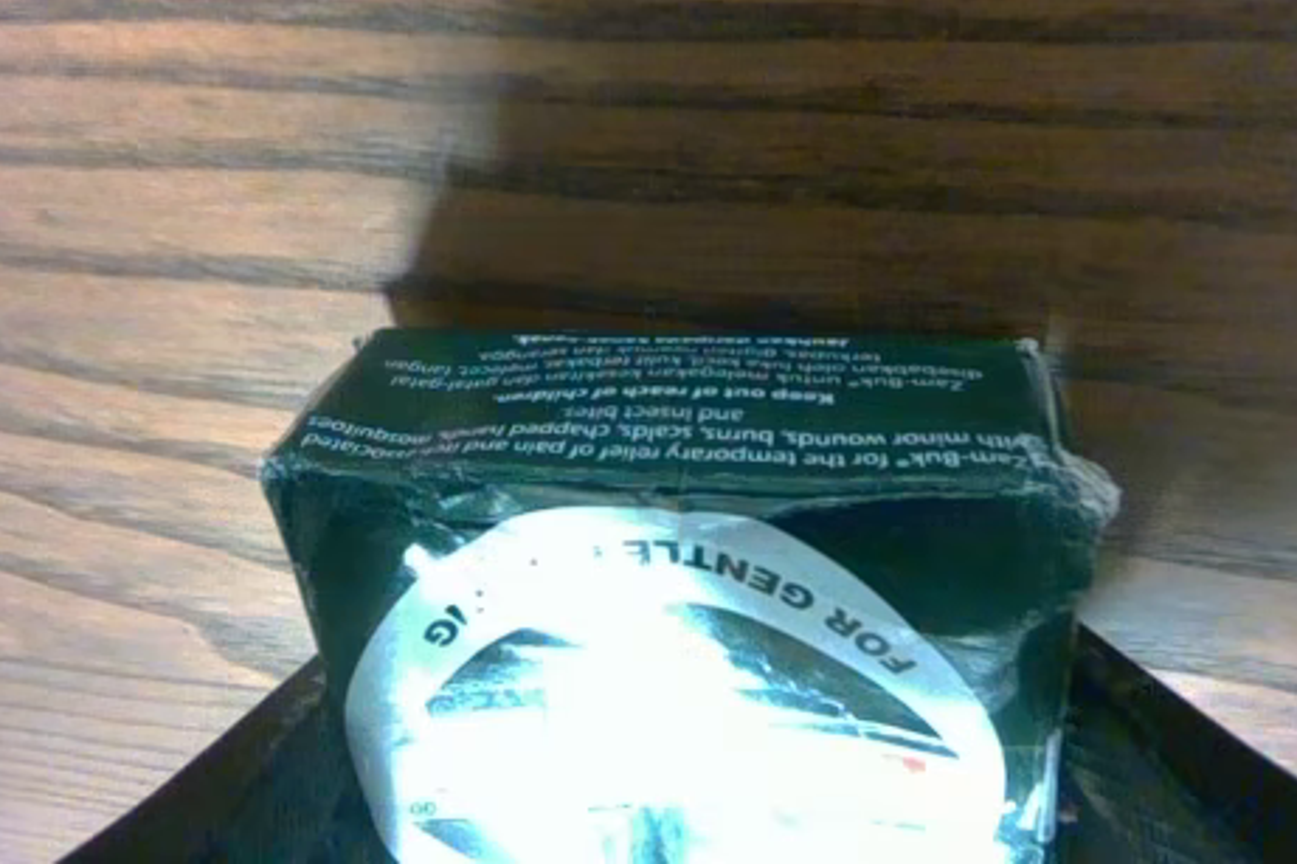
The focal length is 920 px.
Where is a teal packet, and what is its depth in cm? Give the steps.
Pixel: (693, 558)
Edge pixels: (305, 596), (1076, 596)
Size in the image = 1076 − 305 = 771 px
True size ≈ 5.7 cm
Distance = focal length × true size / size in the image = 920 × 5.7 / 771 = 6.8 cm
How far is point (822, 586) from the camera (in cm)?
6.4
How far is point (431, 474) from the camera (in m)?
0.07
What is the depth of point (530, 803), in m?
0.07
